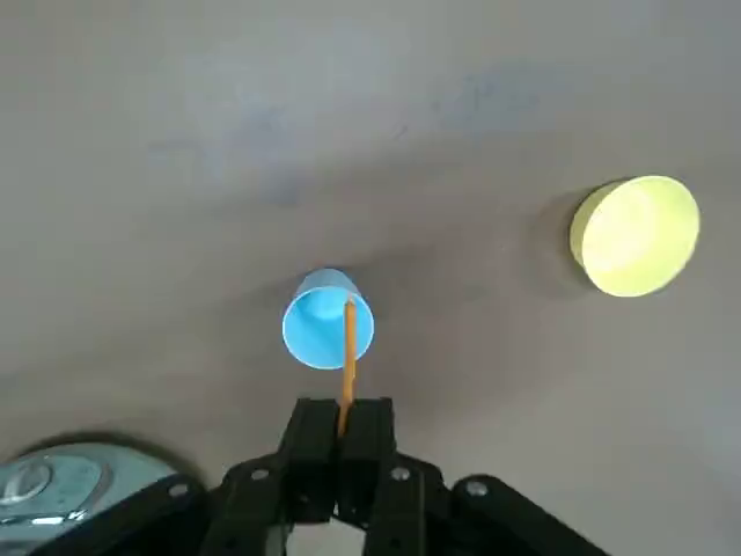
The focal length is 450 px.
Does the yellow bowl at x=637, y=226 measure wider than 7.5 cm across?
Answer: yes
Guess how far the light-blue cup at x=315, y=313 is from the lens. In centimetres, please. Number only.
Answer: 44.6
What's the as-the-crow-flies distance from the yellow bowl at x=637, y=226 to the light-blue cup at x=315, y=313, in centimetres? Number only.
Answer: 34.5
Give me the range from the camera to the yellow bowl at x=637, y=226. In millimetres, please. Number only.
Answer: 464
